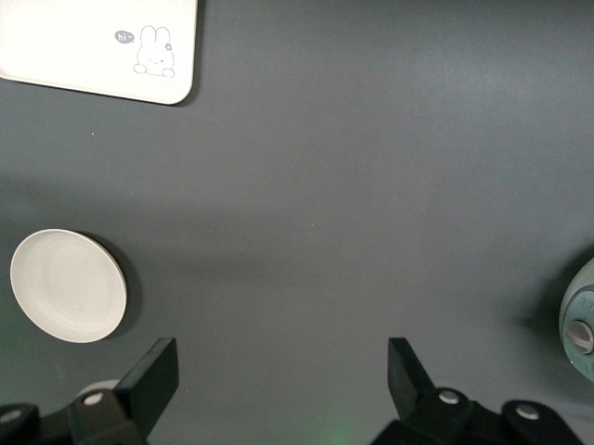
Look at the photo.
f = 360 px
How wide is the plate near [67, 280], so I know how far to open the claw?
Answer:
Somewhere near 19.7 cm.
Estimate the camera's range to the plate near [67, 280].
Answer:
It's roughly 59.5 cm from the lens.
